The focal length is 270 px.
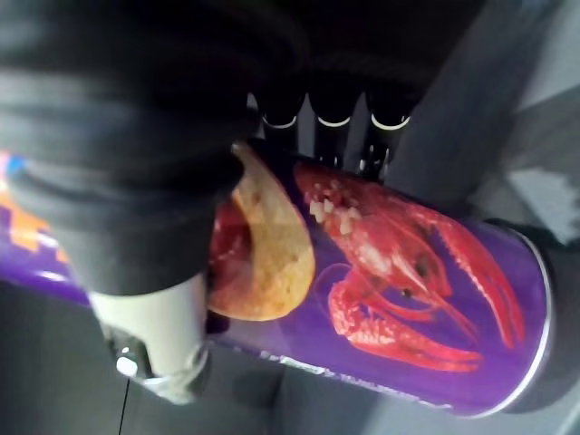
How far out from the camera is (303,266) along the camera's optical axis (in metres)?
0.085

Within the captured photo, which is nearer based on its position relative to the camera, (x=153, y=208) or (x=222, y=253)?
(x=153, y=208)

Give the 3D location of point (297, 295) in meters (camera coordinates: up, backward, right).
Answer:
(-0.021, -0.086, 0.005)

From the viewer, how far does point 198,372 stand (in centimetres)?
7.8

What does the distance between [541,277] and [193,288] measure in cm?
11.7

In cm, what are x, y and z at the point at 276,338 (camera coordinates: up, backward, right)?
(-3.6, -8.8, -0.2)

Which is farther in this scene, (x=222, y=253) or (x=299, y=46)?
(x=222, y=253)

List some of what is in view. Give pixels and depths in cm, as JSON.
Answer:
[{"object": "purple chips can", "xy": [391, 272], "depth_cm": 8.7}]

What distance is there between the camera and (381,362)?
89 millimetres

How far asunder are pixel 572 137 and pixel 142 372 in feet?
0.580

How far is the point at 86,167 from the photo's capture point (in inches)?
1.79

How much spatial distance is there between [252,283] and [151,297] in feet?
0.100

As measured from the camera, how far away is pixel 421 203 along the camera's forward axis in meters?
0.099

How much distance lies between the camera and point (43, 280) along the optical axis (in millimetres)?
84

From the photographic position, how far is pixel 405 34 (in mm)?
66

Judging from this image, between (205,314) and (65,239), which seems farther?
(205,314)

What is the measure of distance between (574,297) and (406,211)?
7.3 cm

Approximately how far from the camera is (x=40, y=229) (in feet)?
0.261
